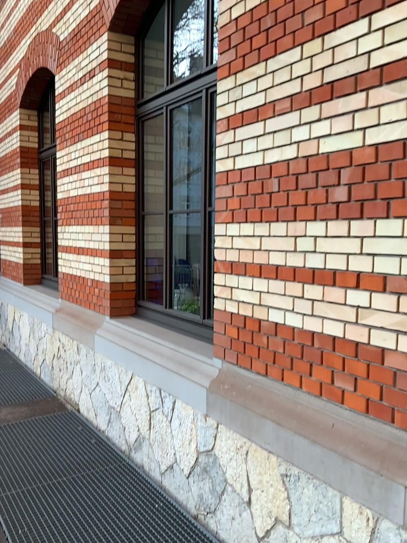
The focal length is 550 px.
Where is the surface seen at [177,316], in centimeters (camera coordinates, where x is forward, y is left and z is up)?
(422, 20, -35)

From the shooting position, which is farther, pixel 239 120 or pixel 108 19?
pixel 108 19

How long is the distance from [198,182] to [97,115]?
4.93ft

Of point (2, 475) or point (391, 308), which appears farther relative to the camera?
point (2, 475)

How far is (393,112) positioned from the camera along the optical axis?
6.65ft

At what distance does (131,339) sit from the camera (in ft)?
13.2

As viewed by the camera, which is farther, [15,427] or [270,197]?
[15,427]

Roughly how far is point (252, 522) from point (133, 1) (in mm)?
3851

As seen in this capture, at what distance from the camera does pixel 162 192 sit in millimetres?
4375

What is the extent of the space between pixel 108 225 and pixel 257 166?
2277mm

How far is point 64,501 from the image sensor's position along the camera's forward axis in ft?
10.7

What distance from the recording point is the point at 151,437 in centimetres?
373

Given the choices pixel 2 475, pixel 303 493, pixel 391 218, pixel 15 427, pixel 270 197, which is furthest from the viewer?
pixel 15 427

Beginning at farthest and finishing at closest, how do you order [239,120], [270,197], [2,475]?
[2,475] > [239,120] > [270,197]

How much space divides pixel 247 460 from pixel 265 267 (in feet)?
3.20

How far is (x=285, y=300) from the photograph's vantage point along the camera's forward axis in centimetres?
262

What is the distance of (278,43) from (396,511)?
2.07 m

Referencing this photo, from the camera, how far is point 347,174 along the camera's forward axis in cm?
224

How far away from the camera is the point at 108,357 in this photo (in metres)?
4.44

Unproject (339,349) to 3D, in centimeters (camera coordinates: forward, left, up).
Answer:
(231, -58, -33)

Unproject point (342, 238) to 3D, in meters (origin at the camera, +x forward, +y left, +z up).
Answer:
(2.28, -0.58, 0.14)

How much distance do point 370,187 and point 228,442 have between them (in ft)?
5.06

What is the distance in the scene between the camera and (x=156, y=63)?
4417mm
